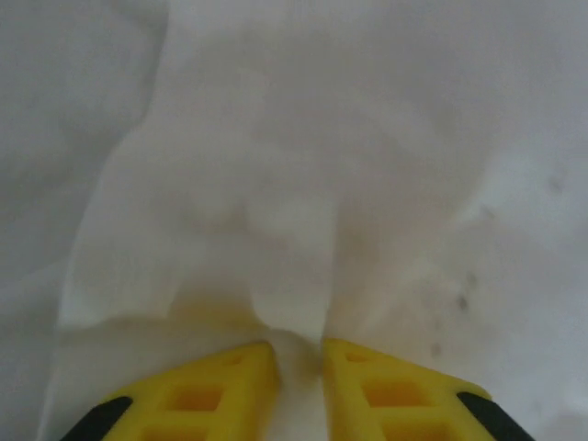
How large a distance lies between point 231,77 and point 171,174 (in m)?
0.025

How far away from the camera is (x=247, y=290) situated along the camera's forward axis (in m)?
0.087

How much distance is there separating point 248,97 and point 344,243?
4.3cm

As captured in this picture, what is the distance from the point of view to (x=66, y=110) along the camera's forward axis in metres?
0.069

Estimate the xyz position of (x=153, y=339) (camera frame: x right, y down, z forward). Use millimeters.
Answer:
(-31, 27, 82)

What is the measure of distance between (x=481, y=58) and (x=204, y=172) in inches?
3.21

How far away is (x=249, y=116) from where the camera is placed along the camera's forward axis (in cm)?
8.1

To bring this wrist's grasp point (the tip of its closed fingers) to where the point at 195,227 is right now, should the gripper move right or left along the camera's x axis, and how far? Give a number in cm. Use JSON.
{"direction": "left", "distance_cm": 2.2}

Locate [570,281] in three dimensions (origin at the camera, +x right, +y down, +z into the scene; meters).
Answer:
(0.098, 0.021, 0.125)

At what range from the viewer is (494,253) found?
111 millimetres

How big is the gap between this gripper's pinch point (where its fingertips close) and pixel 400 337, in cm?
3.4

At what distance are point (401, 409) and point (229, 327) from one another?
0.044 m

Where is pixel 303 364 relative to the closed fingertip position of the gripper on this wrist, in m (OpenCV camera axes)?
(0.003, 0.002, 0.002)

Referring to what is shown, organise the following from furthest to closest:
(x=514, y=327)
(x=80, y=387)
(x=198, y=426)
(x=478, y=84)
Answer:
(x=514, y=327) > (x=478, y=84) > (x=80, y=387) > (x=198, y=426)

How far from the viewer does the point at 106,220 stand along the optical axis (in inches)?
2.94

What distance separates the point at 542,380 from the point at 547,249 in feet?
0.162

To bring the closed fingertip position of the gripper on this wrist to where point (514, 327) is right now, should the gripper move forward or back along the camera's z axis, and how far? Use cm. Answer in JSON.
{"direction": "forward", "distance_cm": 2.6}

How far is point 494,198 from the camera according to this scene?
4.24 inches

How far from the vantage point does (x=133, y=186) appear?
7.5 centimetres

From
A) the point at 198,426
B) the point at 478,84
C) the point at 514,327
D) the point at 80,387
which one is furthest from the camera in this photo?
the point at 514,327

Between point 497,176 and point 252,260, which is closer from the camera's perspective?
point 252,260

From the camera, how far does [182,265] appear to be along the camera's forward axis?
0.266 ft

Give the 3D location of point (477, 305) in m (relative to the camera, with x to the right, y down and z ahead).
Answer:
(0.059, 0.026, 0.112)

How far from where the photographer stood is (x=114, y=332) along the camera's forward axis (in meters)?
0.079

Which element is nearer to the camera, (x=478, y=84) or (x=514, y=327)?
(x=478, y=84)

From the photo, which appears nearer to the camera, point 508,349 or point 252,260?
point 252,260

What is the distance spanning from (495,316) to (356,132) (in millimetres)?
77
